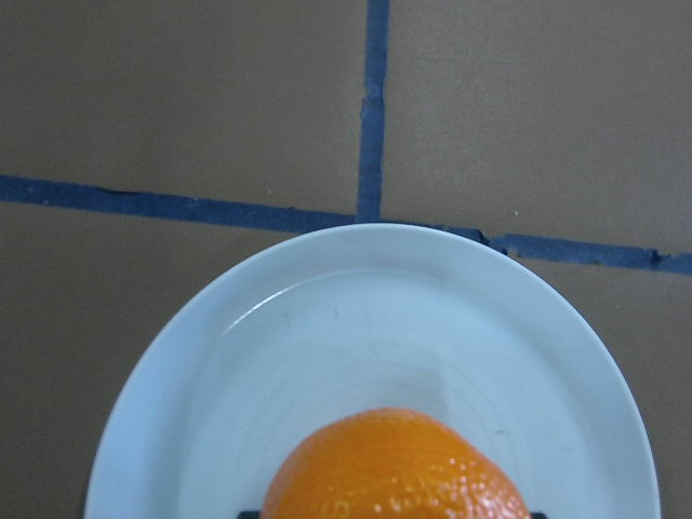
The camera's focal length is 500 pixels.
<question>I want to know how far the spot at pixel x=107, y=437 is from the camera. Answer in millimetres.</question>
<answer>154</answer>
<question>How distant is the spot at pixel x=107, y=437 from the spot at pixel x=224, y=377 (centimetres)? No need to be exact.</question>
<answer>4</answer>
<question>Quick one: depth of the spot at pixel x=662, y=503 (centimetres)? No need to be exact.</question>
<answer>19</answer>
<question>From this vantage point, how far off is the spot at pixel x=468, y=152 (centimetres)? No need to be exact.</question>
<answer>21</answer>
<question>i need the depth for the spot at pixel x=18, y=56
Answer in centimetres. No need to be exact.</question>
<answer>19</answer>
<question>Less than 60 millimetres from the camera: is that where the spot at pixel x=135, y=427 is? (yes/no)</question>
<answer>no</answer>
